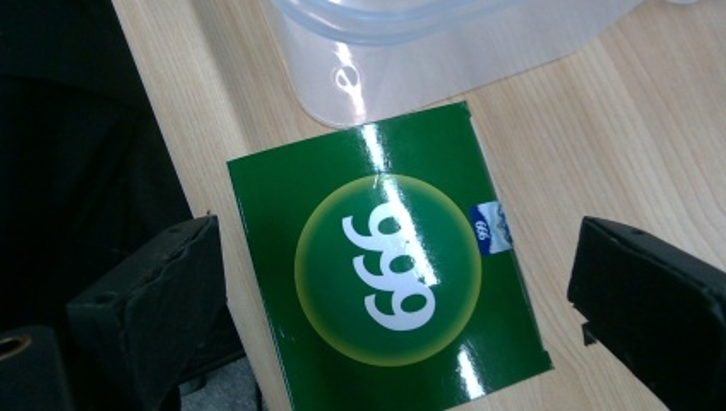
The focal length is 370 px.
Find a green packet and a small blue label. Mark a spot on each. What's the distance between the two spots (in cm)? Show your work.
Green packet: pixel (399, 310), depth: about 10.8 cm
Small blue label: pixel (492, 235), depth: about 11.3 cm
Difference in the image plane: about 3.6 cm
Depth difference = 11.3 - 10.8 = 0.5 cm
Distance = sqrt(difference in the image plane^2 + depth difference^2) = sqrt(3.6^2 + 0.5^2) = 3.6 cm
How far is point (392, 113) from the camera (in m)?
0.196
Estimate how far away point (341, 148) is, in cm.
11.1
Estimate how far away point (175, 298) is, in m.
0.070
